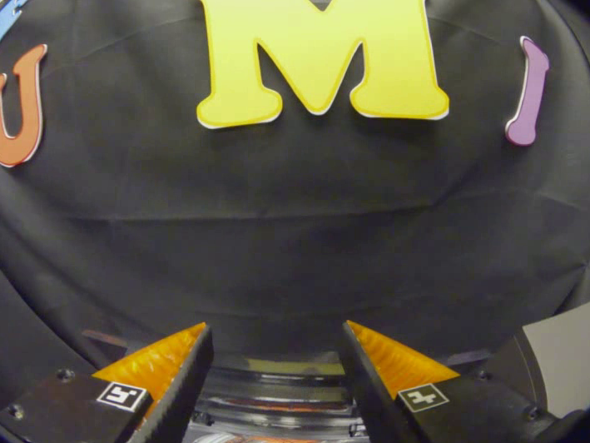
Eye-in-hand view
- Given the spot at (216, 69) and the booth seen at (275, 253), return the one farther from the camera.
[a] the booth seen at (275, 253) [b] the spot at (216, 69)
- [a] the booth seen at (275, 253)
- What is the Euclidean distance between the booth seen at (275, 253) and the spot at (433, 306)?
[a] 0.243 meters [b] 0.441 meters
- [b] 0.441 meters
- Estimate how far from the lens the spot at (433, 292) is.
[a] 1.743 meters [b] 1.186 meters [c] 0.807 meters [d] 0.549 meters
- [d] 0.549 meters
